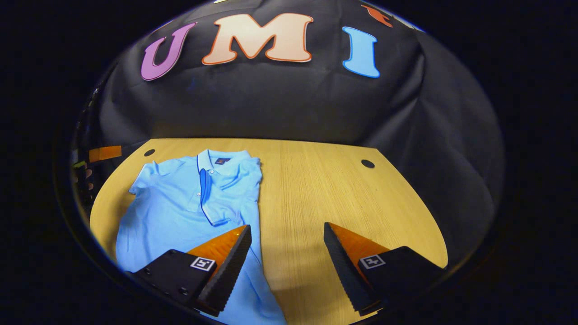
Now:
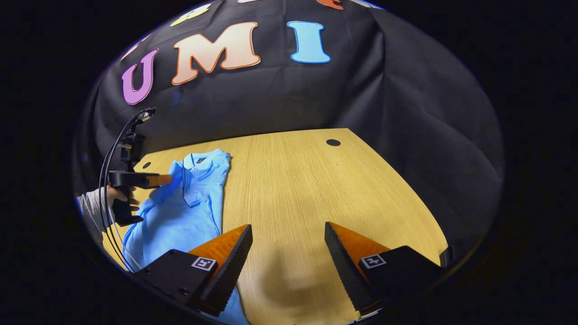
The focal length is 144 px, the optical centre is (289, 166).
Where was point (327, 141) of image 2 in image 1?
[361, 161]
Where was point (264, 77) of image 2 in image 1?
[310, 78]
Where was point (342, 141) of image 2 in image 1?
[376, 163]
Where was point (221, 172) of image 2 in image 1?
[252, 183]
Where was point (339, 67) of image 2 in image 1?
[385, 85]
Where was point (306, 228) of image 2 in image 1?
hidden
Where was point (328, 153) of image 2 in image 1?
[365, 174]
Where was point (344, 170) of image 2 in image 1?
[381, 196]
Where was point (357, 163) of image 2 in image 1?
[391, 188]
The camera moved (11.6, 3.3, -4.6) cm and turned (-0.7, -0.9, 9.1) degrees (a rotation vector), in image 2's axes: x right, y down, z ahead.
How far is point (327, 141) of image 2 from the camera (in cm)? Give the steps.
In image 1: (361, 161)
Lens distortion: too large to triangulate
Estimated depth ~ 50.8 cm
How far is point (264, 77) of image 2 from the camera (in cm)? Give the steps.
In image 1: (310, 78)
Lens distortion: too large to triangulate
Estimated depth ~ 42.8 cm
